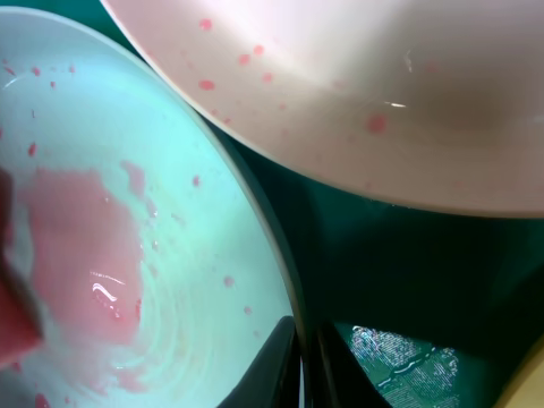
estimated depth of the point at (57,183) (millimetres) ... 137
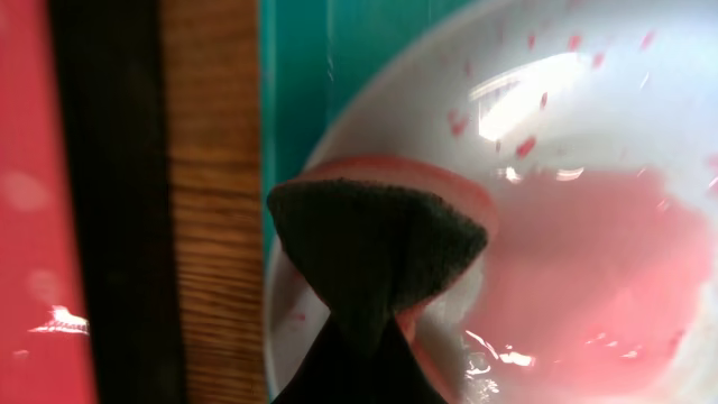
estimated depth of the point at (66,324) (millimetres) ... 137
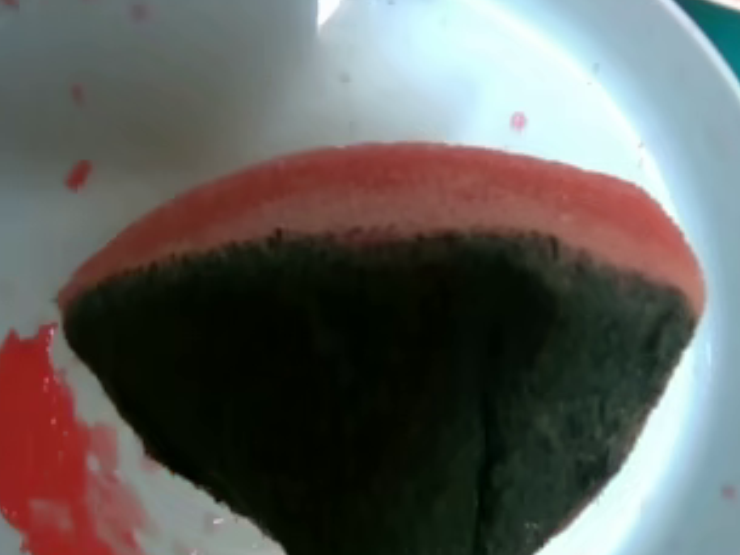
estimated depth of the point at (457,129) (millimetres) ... 134
